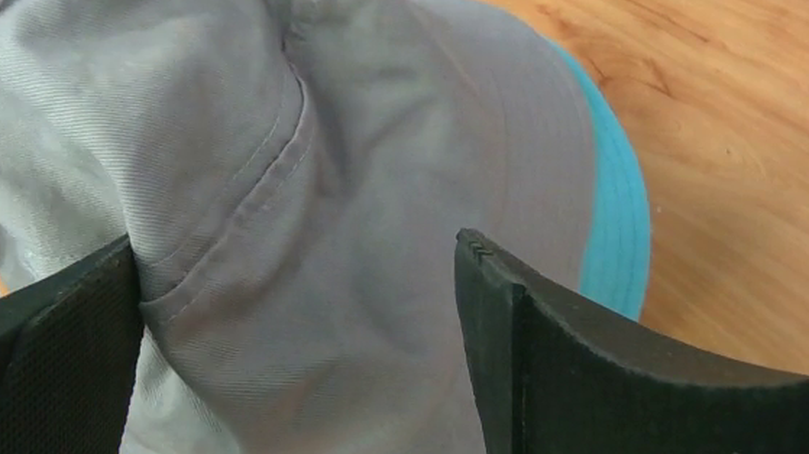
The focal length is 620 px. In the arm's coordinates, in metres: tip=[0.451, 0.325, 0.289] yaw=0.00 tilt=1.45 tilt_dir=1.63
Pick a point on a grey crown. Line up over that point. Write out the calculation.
Grey crown: at (303, 109)
Where the gripper would land: (306, 243)
Gap right in the image: about 0.008 m
Gap up in the image: about 0.027 m
Image right, in the arm's axes = (cos(yaw), sin(yaw)) = (cos(0.00), sin(0.00)) = (1.000, 0.000)
Image up, in the arm's axes = (-sin(yaw), cos(yaw)) = (0.000, 1.000)
Move = gap right * image right + gap up * image up = 0.008 * (1.000, 0.000) + 0.027 * (0.000, 1.000) = (0.008, 0.027) m
Goal = tip + move = (0.451, 0.325) + (0.008, 0.027) = (0.459, 0.352) m
Distance to move = sqrt(0.008^2 + 0.027^2) = 0.028 m
Lined up before moving (within 0.02 m)? 0.028 >= 0.02, so no
